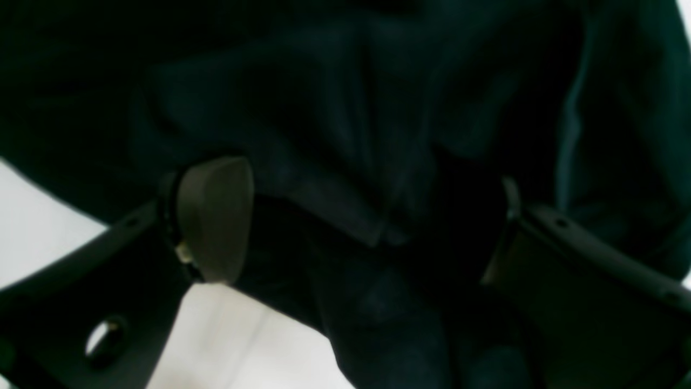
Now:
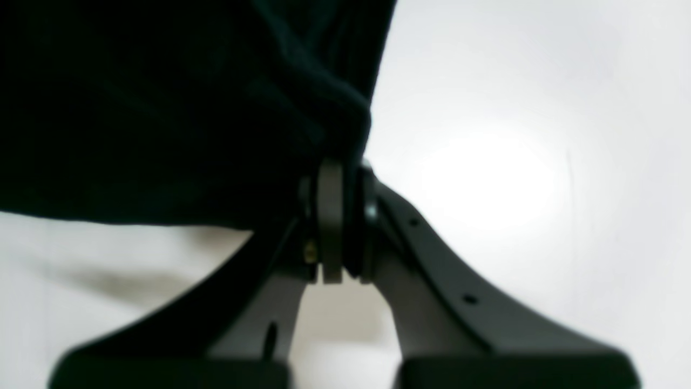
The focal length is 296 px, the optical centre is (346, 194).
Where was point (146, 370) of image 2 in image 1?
on the gripper
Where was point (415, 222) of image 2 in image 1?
on the gripper
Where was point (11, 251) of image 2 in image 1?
[230, 316]
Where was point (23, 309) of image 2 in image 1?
[221, 362]
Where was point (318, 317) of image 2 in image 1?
out of view
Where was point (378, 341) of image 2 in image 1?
out of view
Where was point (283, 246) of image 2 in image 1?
on the gripper
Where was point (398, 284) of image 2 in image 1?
on the gripper
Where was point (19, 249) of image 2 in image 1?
[236, 318]
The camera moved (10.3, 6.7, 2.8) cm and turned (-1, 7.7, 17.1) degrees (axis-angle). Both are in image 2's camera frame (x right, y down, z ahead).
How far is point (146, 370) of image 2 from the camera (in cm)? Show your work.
Match in image 1: it moves with the camera, so can't triangulate
Estimated depth ~ 3.7 cm
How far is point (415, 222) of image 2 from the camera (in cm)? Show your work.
Match in image 1: it moves with the camera, so can't triangulate
Estimated depth ~ 8.3 cm
